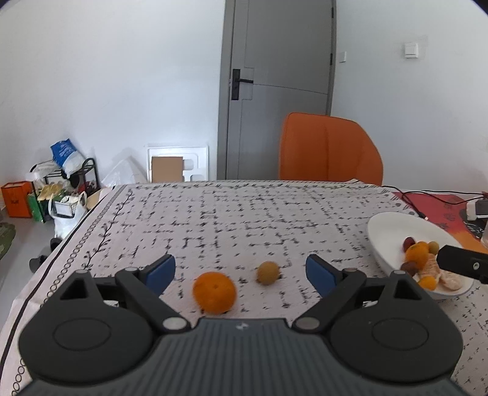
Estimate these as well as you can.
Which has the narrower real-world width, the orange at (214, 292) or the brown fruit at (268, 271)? brown fruit
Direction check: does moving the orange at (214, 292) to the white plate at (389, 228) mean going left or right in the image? right
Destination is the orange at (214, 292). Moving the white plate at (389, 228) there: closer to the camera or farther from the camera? closer
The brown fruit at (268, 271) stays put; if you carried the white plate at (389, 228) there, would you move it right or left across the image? left
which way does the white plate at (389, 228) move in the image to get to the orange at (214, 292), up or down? down
